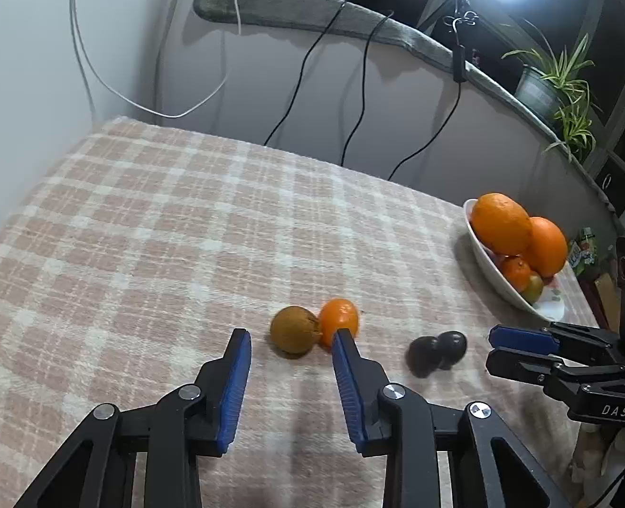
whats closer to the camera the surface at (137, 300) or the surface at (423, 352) The surface at (137, 300).
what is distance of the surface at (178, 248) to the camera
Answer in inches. Roughly 6.6 in.
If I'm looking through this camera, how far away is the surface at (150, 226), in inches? Roughly 6.7 in.
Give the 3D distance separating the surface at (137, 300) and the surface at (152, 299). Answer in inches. Roughly 0.3 in.
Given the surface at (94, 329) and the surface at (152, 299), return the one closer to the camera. The surface at (94, 329).
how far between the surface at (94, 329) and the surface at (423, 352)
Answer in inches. Roughly 7.2 in.
